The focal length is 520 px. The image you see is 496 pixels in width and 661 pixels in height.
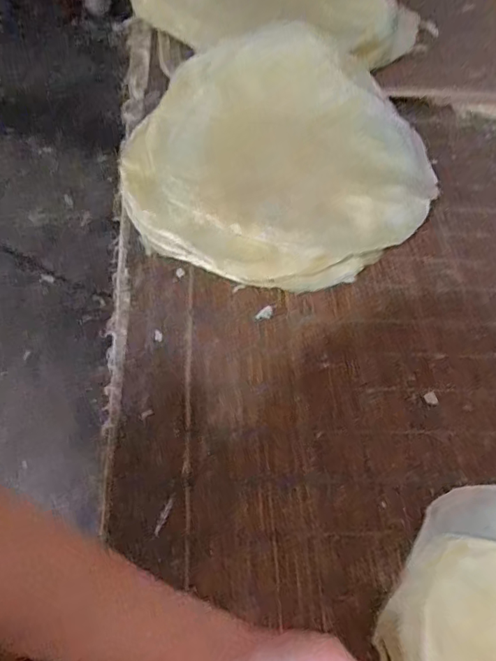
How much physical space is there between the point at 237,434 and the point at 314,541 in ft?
0.39

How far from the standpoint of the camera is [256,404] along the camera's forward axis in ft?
1.72

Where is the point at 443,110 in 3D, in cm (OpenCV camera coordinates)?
(30.9, -34.6, 81.3)

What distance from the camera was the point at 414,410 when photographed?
0.54 m

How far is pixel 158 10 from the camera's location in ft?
2.69

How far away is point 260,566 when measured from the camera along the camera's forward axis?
0.44 meters

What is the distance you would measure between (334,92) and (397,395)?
44.6cm

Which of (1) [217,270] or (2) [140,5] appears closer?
(1) [217,270]

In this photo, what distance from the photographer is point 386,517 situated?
0.47m

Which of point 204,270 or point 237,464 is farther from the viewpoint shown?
point 204,270

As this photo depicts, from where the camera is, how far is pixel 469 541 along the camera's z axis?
0.45m

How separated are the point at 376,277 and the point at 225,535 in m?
0.34

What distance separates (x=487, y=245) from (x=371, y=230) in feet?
0.56

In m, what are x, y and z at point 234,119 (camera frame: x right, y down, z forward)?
(-0.019, -0.291, 0.710)

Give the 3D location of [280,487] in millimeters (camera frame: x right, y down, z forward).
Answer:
(30, 145, 477)

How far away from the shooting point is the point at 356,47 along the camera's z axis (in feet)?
2.48

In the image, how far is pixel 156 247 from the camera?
60.7cm

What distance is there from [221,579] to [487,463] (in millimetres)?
281

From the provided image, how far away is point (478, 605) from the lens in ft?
1.37

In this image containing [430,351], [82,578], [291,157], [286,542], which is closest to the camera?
[82,578]

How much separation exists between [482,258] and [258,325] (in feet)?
1.04

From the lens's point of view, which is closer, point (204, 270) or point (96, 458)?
point (96, 458)

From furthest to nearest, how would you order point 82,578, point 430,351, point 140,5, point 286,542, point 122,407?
point 140,5 → point 430,351 → point 122,407 → point 286,542 → point 82,578
